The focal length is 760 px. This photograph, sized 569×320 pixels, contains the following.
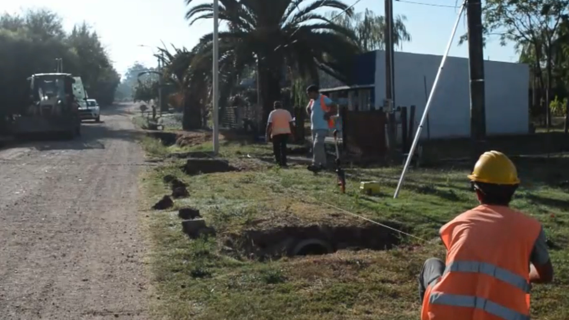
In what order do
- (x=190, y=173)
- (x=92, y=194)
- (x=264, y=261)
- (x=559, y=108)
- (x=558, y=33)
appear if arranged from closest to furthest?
(x=264, y=261), (x=92, y=194), (x=190, y=173), (x=558, y=33), (x=559, y=108)

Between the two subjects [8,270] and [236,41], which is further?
[236,41]

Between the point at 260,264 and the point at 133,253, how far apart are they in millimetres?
1447

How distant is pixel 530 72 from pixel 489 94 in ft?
32.4

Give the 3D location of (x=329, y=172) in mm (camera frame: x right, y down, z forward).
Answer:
(884, 253, 15008)

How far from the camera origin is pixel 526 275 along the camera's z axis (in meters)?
3.82

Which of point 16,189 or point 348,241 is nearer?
point 348,241

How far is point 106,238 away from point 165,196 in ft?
9.01

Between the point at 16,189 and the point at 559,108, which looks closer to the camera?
the point at 16,189

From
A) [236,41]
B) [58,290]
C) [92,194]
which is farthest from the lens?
[236,41]

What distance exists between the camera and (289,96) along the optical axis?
34.2 m

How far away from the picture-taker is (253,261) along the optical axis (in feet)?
25.8

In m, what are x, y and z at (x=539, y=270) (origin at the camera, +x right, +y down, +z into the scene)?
(1.29, 0.56, 3.92)

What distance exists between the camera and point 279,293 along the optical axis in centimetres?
616

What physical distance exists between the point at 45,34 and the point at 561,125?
40.8 meters

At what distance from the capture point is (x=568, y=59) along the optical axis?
128 feet

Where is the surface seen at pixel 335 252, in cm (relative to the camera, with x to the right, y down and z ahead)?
(56, 100, 834)

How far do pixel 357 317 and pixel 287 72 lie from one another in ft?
81.9

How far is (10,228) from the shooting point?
31.1 ft

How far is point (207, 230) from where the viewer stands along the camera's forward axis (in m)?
8.75

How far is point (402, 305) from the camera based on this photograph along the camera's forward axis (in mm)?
5876

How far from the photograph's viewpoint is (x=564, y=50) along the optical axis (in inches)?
1424

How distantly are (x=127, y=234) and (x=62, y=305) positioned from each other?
9.75 ft
